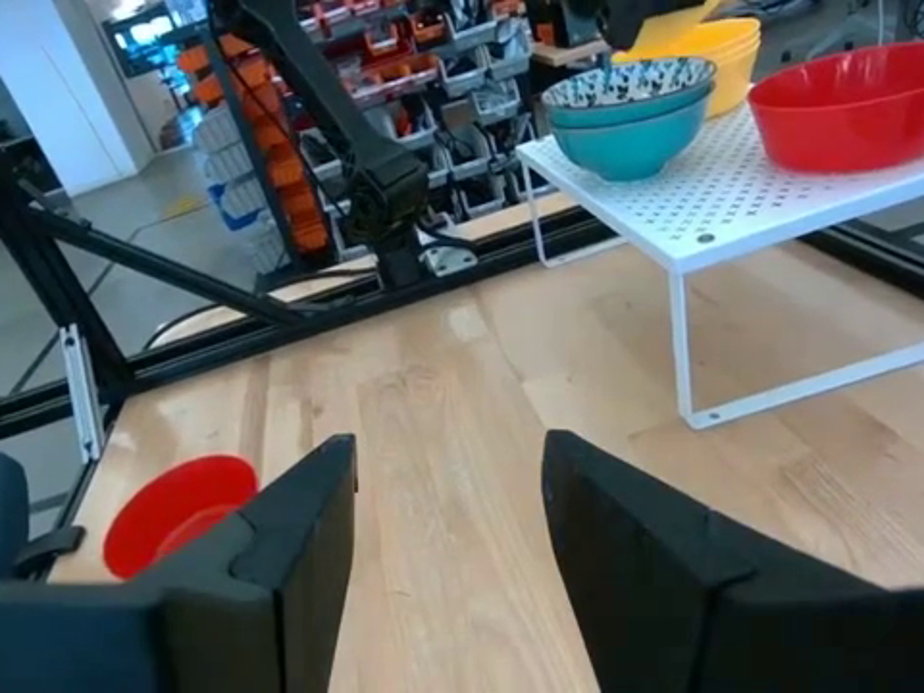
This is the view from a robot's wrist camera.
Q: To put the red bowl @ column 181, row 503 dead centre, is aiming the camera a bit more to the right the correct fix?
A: no
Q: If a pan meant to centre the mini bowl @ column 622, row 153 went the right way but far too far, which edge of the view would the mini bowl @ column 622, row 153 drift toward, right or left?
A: left
